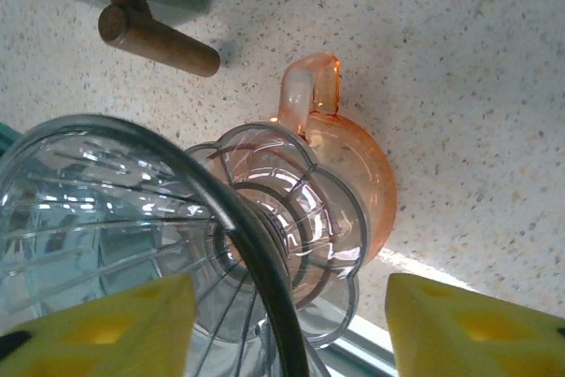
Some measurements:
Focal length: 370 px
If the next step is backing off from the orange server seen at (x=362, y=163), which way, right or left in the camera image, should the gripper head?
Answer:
left
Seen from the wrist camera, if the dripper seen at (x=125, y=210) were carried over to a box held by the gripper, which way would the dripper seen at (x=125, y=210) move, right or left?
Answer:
right
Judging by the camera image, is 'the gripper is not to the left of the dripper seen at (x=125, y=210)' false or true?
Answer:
true
